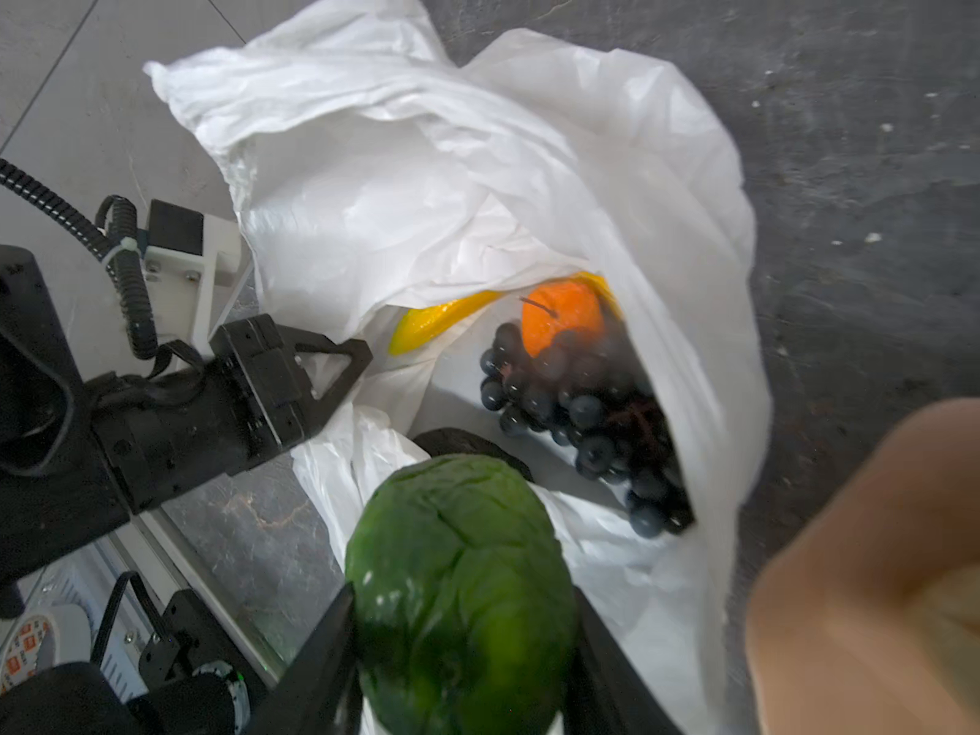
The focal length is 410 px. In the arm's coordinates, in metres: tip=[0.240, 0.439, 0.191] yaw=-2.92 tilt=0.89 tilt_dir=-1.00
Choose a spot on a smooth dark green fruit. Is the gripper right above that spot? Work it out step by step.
Smooth dark green fruit: at (456, 572)
Going straight down, the gripper lands at: (462, 602)
Gap right in the picture ≈ 0.008 m
Gap up in the picture ≈ 0.007 m
Picture right, in the arm's axes = (cos(yaw), sin(yaw)) = (cos(-2.92), sin(-2.92)) = (-0.976, -0.220)
Picture up, in the arm's axes = (-sin(yaw), cos(yaw)) = (0.220, -0.976)
Move = gap right × picture right + gap up × picture up = 0.008 × (-0.976, -0.220) + 0.007 × (0.220, -0.976) = (-0.006, -0.009) m
Target = tip + move = (0.240, 0.439) + (-0.006, -0.009) = (0.234, 0.430) m
Distance to move = √((-0.006)² + (-0.009)²) = 0.011 m
Lined up (within 0.02 m)? 0.011 < 0.02, so yes
